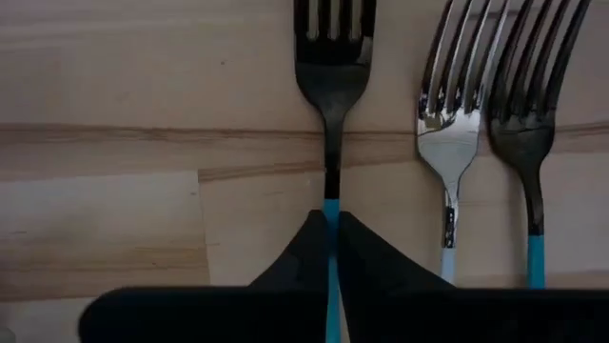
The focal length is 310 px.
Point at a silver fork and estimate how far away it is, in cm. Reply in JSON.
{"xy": [451, 104], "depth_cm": 10.4}
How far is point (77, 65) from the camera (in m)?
0.10
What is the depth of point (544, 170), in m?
0.11
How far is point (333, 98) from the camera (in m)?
0.10
